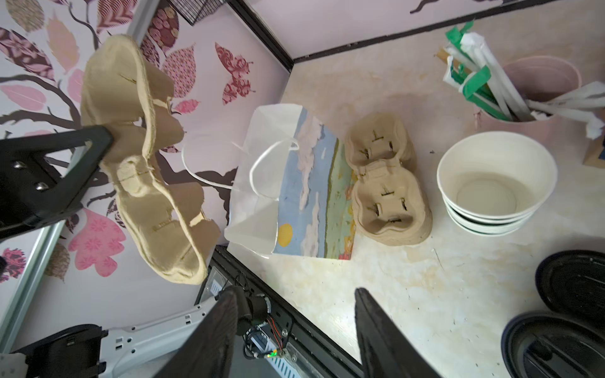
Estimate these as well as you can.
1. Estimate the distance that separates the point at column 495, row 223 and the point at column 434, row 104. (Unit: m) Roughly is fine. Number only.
0.33
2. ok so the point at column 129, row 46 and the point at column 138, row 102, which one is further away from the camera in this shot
point at column 138, row 102
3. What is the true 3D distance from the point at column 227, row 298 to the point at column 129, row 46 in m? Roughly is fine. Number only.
0.20
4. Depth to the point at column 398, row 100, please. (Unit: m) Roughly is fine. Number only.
0.52
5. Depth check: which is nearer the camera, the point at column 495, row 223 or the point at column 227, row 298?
point at column 227, row 298
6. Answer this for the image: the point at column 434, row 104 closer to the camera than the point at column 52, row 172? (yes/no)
No
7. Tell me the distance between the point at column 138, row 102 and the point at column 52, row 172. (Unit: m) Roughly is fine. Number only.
0.09
